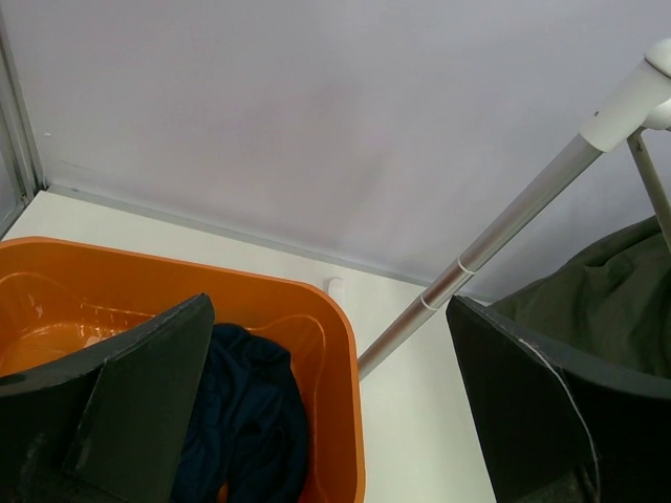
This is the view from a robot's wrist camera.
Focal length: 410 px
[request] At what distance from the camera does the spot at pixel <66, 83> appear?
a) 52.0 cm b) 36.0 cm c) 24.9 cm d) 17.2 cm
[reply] a
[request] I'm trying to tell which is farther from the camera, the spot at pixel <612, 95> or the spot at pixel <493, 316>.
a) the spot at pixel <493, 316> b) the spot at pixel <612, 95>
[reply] b
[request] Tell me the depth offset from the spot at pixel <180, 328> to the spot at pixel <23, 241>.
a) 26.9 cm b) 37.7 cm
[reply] a
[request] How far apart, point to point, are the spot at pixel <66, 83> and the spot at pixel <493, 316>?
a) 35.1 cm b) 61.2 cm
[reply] b
